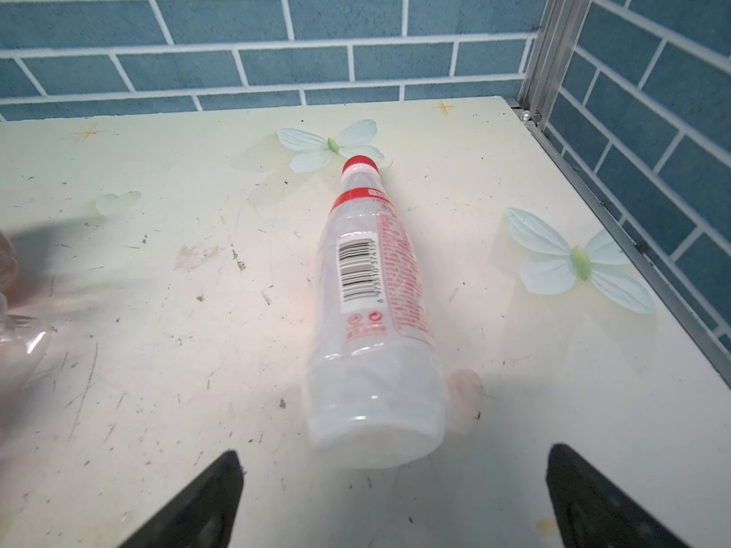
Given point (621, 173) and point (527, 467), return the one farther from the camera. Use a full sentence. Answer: Of point (621, 173) and point (527, 467), the more remote from the camera is point (621, 173).
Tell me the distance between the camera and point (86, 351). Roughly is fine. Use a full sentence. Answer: Point (86, 351) sits 190mm from the camera.
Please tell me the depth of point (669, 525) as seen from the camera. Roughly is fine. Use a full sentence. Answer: Point (669, 525) sits 119mm from the camera.
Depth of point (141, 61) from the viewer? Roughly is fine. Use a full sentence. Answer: In this image, the depth of point (141, 61) is roughly 368mm.
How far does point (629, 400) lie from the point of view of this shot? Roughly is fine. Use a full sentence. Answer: Point (629, 400) is at a depth of 152mm.
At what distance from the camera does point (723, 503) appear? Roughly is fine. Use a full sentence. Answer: Along the camera's viewing axis, point (723, 503) is 121mm out.
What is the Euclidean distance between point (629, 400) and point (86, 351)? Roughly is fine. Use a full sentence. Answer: Between point (629, 400) and point (86, 351), the distance is 304mm.
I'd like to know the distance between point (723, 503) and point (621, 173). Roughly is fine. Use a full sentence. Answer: A straight line from point (723, 503) to point (621, 173) would be 277mm long.
